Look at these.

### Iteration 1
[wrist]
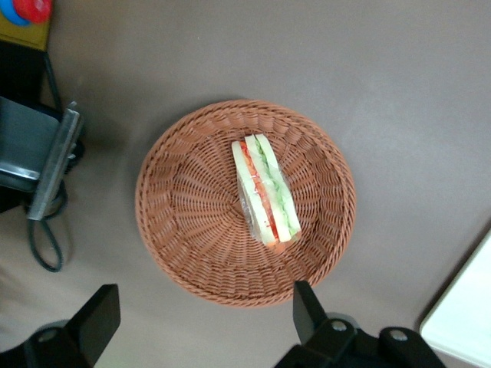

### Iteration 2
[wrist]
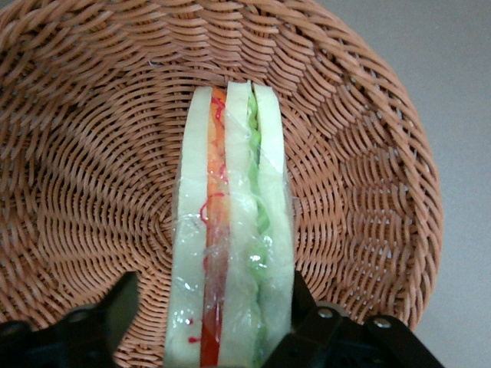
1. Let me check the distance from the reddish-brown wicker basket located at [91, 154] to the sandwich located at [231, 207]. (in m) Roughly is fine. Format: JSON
{"estimate_m": 0.12}
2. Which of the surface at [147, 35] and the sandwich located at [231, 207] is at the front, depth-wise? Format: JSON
{"estimate": "sandwich located at [231, 207]"}
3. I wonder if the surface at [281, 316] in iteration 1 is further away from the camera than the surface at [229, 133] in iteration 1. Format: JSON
{"estimate": true}
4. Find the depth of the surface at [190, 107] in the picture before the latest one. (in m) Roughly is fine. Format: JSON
{"estimate_m": 0.42}
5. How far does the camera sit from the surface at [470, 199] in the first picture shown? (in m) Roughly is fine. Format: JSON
{"estimate_m": 0.44}
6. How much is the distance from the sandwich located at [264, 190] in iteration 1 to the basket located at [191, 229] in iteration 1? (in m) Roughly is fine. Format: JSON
{"estimate_m": 0.16}
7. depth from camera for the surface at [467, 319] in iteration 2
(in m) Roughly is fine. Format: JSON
{"estimate_m": 0.24}
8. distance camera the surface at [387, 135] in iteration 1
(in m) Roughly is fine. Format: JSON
{"estimate_m": 0.42}
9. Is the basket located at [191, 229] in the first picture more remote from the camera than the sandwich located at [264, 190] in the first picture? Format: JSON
{"estimate": true}
